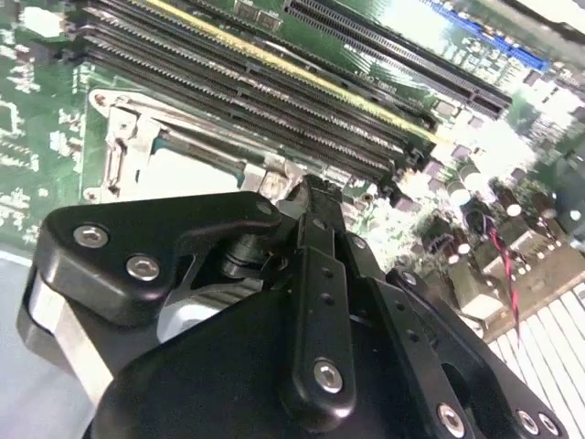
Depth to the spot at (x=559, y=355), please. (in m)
0.147
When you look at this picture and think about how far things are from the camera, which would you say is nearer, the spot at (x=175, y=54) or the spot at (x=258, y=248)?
spot at (x=258, y=248)
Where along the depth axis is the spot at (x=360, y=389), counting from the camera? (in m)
0.071
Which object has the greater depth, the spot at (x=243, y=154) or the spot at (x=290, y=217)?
spot at (x=243, y=154)
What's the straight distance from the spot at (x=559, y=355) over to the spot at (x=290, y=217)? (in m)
0.127
